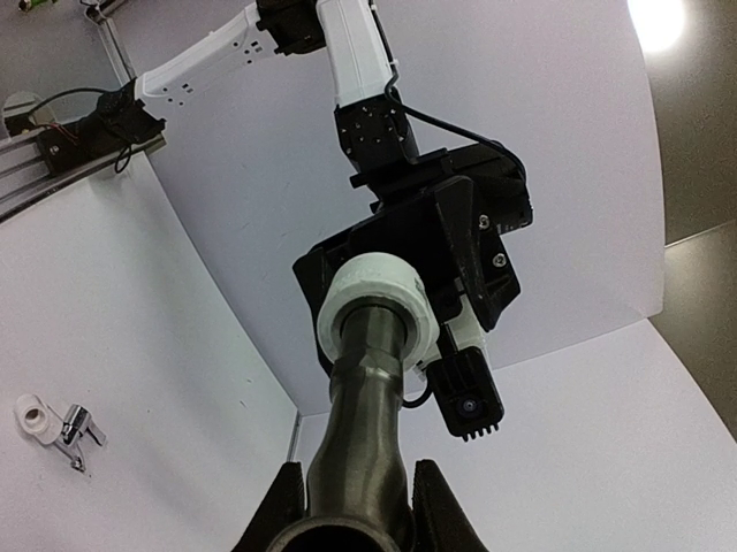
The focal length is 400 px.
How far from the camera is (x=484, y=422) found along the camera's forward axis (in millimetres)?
215

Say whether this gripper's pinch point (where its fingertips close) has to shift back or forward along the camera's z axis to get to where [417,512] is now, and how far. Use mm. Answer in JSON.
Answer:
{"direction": "back", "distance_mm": 24}

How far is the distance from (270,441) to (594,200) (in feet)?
2.74

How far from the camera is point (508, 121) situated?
628mm

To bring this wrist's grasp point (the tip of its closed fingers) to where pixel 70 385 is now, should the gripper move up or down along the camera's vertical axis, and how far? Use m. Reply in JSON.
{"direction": "down", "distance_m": 0.082}

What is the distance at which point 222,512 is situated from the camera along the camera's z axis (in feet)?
1.84

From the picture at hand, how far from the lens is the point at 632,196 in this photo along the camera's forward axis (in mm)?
667

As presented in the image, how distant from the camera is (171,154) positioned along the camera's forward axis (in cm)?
68.3

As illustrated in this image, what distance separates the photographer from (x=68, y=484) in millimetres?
327

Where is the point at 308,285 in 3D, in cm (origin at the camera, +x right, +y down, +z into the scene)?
(-2.4, 0.4, 18.4)

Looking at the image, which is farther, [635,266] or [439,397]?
[635,266]

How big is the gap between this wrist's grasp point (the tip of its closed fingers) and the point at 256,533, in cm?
4.3

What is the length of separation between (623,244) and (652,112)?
287 millimetres

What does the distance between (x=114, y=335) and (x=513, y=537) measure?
0.71 metres

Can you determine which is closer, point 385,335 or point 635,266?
point 385,335

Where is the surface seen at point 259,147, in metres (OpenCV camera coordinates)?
(-0.181, -0.233, 0.676)

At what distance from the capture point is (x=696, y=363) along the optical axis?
2.123 ft

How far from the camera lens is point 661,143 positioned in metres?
0.93

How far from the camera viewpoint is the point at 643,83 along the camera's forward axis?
1.834 ft

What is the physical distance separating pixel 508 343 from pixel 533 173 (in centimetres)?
39.4

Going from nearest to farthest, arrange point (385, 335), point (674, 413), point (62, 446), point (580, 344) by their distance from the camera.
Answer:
1. point (385, 335)
2. point (62, 446)
3. point (674, 413)
4. point (580, 344)

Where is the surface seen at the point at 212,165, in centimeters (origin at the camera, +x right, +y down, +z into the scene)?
(-27.8, -21.1, 69.4)

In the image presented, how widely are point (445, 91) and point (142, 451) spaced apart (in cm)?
73.2

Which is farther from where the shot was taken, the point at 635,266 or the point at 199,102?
the point at 635,266

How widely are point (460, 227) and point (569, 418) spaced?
2.406 feet

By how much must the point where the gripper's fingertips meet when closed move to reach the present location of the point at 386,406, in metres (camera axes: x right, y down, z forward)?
(0.004, -0.021, -0.006)

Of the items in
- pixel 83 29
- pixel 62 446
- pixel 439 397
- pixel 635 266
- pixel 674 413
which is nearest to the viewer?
pixel 439 397
